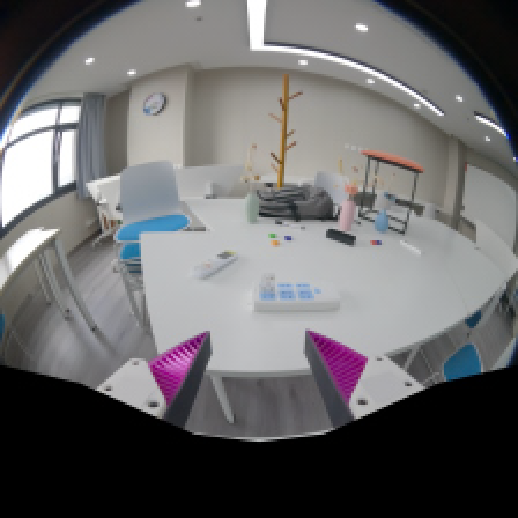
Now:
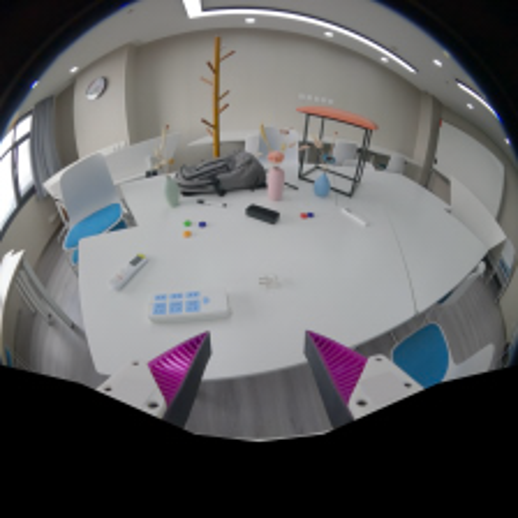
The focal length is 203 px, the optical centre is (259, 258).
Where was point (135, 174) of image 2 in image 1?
[193, 196]
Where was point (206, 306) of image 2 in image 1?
[319, 296]
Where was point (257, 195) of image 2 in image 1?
[329, 224]
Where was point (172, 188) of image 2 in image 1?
[253, 204]
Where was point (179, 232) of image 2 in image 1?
[265, 240]
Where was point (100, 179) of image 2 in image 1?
[166, 186]
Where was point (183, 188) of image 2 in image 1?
[261, 208]
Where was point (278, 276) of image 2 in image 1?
[369, 282]
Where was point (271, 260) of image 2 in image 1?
[359, 270]
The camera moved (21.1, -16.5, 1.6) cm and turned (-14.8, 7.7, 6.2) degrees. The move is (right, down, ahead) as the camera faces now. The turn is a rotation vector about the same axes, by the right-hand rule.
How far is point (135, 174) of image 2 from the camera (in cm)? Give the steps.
Same point in image 1: (193, 196)
Lens distortion: too large to triangulate
Depth ≈ 149.6 cm
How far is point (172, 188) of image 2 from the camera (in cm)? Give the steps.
Same point in image 1: (253, 204)
Lens distortion: too large to triangulate
Depth ≈ 81.8 cm
